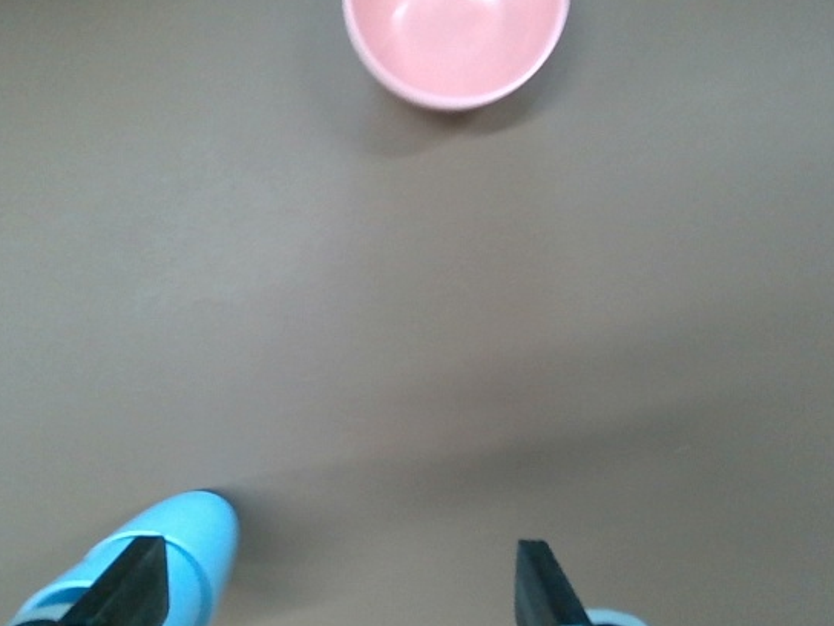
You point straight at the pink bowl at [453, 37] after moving 58 millimetres right and 234 millimetres up.
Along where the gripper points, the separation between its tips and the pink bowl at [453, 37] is 263 millimetres.
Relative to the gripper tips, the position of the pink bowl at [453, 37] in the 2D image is higher.
